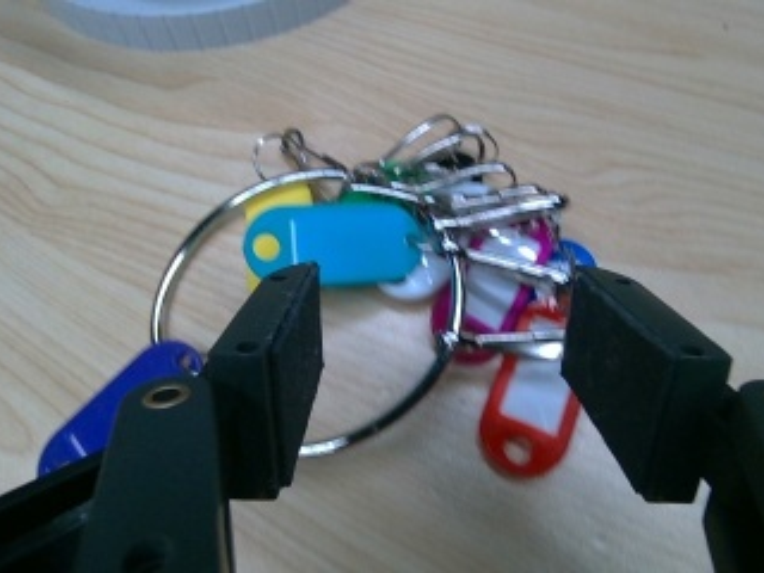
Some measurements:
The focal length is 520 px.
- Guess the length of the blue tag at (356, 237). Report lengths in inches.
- My estimate is 1.8 inches.
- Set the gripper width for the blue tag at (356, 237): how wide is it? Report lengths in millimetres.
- About 22 millimetres.
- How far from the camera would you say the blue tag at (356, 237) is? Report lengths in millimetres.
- 140 millimetres.
